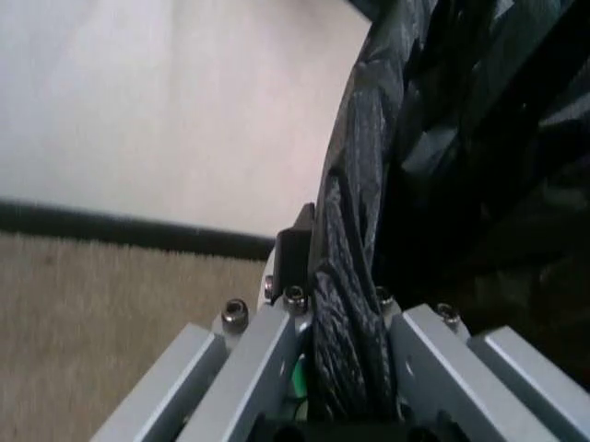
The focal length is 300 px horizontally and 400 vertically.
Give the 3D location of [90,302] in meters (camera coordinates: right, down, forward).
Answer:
(-0.297, 0.088, 0.434)

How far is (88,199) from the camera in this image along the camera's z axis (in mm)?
436

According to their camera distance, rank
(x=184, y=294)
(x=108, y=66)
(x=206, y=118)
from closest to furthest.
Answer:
(x=108, y=66) → (x=206, y=118) → (x=184, y=294)

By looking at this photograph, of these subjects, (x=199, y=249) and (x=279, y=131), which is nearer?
(x=279, y=131)

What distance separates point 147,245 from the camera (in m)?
0.51

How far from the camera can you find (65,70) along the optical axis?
325 millimetres

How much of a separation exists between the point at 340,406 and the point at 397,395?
0.02 metres

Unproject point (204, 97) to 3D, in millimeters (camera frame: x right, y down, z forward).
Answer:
(-114, -122, 384)

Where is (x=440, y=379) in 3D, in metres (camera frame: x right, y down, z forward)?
(0.034, 0.027, 0.068)

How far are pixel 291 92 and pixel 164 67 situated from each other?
0.16 m

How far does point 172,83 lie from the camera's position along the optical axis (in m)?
0.36

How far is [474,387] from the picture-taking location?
0.06m

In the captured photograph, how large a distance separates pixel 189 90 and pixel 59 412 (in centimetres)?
33.6

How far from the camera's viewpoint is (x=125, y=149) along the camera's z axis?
401 millimetres

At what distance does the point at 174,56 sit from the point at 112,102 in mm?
90

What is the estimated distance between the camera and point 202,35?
338 mm

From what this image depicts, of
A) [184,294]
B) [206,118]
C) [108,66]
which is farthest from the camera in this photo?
[184,294]

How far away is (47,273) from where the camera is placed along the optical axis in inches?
16.78

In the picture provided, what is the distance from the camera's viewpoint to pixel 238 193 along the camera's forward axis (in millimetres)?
500

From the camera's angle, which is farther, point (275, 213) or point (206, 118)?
point (275, 213)

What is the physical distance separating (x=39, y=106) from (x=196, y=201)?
0.21 meters

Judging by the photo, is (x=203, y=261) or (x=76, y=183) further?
(x=203, y=261)

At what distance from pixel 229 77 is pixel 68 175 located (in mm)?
245
